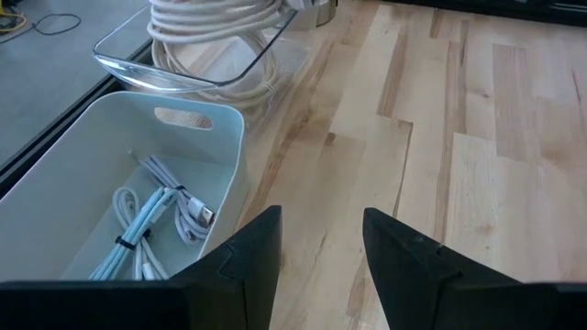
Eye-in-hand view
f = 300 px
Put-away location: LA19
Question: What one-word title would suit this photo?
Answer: Cables

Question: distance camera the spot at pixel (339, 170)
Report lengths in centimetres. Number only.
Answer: 30.1

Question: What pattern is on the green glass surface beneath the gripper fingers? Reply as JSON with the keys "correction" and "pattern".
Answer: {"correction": "The surface is light brown wood, not green glass", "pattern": "wood grain in strips"}

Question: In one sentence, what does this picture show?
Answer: Two black gripper fingers are above a light wooden surface, beside a white bin holding bundled cables, with a large coil of pale cord behind it.

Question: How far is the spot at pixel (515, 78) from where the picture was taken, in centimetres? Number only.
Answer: 37.5

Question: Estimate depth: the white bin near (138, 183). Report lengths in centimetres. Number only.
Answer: 29.0

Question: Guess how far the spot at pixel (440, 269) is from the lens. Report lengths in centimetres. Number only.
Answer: 6.3

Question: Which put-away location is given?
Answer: Location LA19

